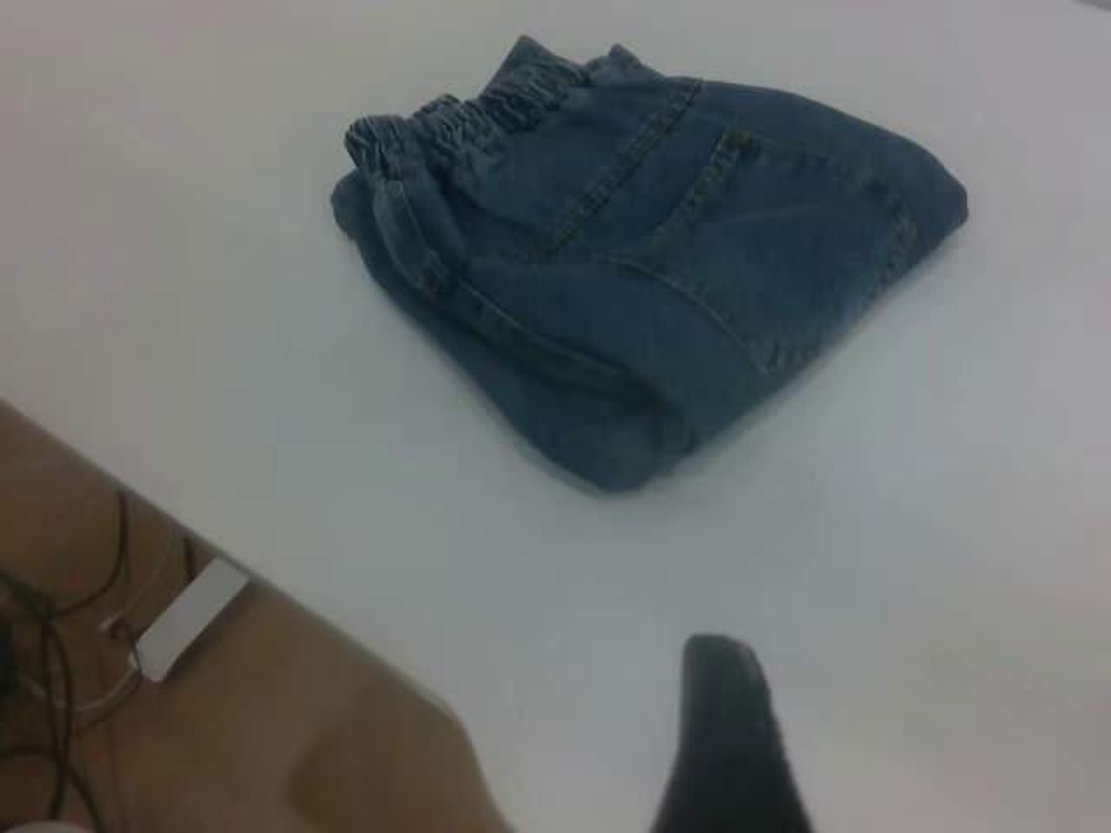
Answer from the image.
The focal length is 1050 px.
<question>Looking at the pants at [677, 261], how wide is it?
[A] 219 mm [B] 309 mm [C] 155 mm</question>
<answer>A</answer>
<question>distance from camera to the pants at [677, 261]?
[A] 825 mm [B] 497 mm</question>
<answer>B</answer>
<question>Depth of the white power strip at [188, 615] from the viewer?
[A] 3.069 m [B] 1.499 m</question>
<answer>B</answer>
